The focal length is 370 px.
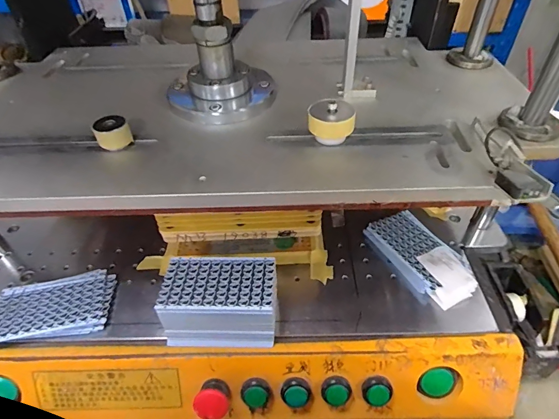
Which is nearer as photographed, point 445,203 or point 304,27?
point 445,203

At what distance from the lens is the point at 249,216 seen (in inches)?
17.23

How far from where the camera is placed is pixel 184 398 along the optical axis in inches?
15.83

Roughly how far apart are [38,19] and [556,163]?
38.18 inches

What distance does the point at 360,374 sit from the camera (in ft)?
1.278

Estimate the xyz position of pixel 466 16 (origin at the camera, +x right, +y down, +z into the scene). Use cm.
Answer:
(81.5, -84.0, 158.0)

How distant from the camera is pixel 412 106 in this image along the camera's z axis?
44.0 cm

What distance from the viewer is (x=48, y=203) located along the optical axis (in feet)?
1.158

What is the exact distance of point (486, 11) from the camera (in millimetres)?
478

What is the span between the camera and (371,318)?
1.356ft

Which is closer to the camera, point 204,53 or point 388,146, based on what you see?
point 388,146

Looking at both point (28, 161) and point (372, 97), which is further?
point (372, 97)

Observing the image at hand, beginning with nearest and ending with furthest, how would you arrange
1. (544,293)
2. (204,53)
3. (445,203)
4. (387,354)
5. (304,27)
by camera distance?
(445,203) → (387,354) → (204,53) → (544,293) → (304,27)

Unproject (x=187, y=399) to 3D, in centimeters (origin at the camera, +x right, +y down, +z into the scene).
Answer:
(-10.0, 20.8, 40.3)

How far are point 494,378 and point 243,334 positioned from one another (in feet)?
0.896

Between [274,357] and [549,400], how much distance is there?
33.0 centimetres

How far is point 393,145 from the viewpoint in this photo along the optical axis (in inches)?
15.17

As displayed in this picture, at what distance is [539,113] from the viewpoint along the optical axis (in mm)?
383

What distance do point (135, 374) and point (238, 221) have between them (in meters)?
0.200

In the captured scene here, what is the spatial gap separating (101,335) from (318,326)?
0.244 meters

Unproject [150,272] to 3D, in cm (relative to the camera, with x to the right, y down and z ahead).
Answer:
(-16.6, 8.1, 47.7)

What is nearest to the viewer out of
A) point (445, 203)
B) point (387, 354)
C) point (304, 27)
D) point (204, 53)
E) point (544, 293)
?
point (445, 203)

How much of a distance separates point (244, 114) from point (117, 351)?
0.303 meters
